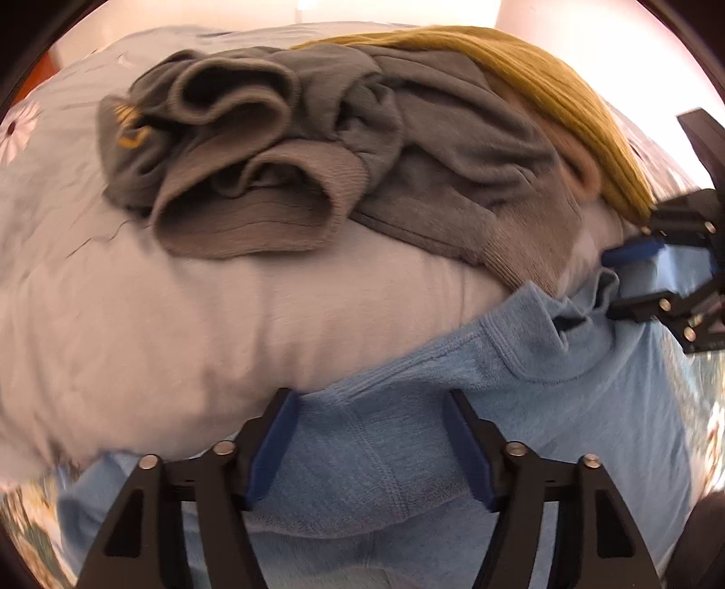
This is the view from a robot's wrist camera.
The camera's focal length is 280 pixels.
camera to the spot at (163, 391) distance pls
Use centimeters. Return JSON.
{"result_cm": 8.7}
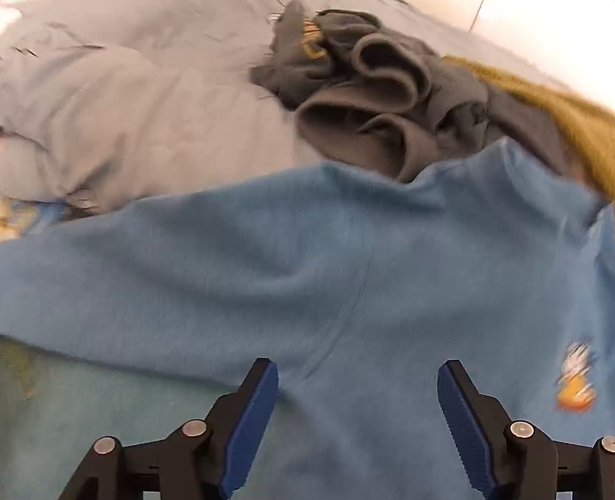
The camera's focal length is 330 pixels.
camera to the grey floral duvet at (110, 90) distance pls
Use centimeters. Return JSON.
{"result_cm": 20.3}
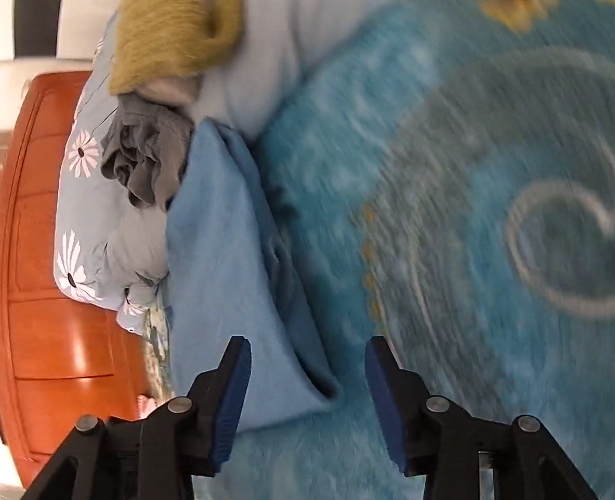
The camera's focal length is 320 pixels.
camera to the spot at (346, 246) distance pls
Use centimeters. Return JSON.
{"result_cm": 15.9}
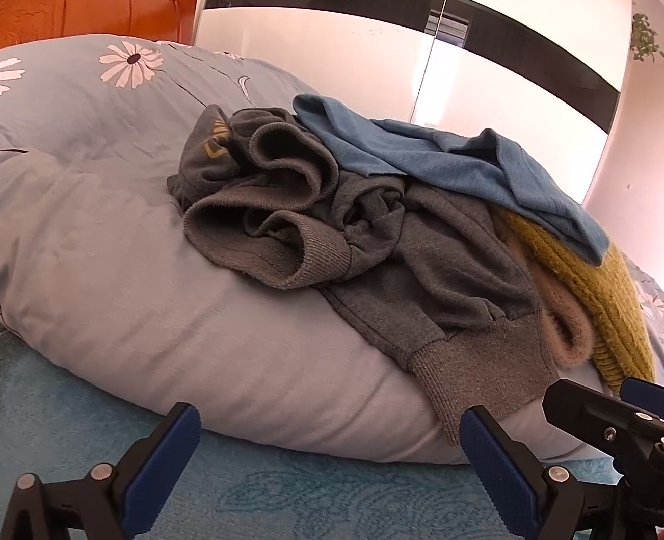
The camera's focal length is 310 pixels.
camera to the crumpled grey sweatshirt at (373, 240) distance pls
Use centimeters. Return JSON.
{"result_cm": 20.3}
